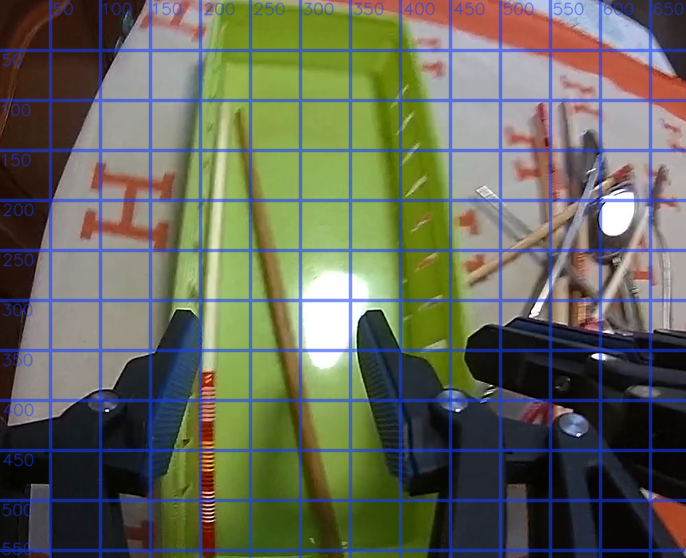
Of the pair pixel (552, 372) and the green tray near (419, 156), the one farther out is the green tray near (419, 156).
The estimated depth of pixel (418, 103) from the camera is 8.3 inches.
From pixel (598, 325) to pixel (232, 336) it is 8.5 inches.
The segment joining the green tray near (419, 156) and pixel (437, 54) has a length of 5.3 inches.
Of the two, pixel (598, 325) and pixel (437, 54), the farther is pixel (437, 54).
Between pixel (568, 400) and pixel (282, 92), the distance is 8.7 inches.
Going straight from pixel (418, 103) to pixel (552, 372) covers 6.2 inches.
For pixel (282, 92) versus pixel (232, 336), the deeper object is pixel (282, 92).
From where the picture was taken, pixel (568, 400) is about 4.2 inches away.
